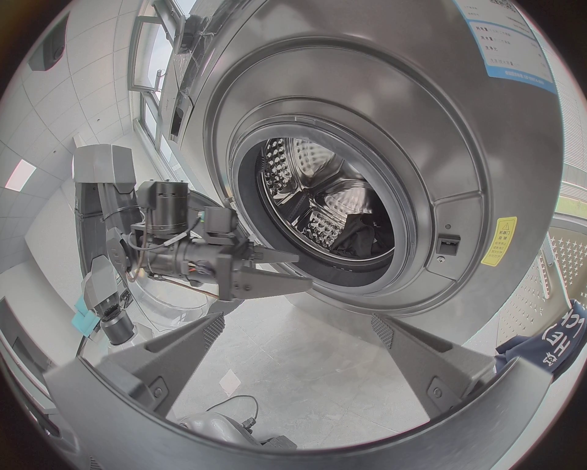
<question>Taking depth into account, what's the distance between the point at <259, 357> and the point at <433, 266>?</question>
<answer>Roughly 26.2 inches in a straight line.</answer>
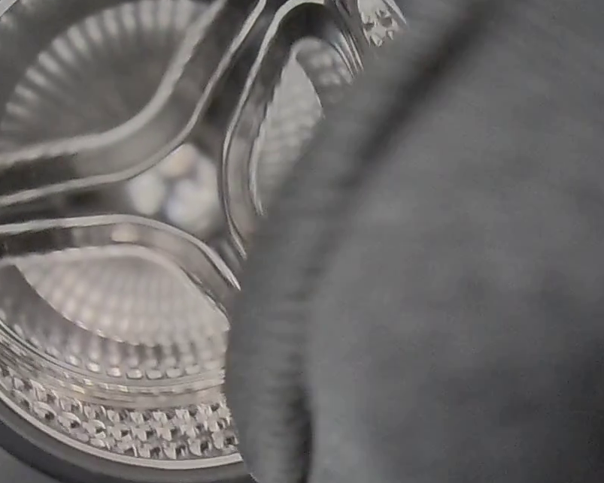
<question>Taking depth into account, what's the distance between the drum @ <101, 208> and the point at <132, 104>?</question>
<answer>Roughly 3.9 inches in a straight line.</answer>
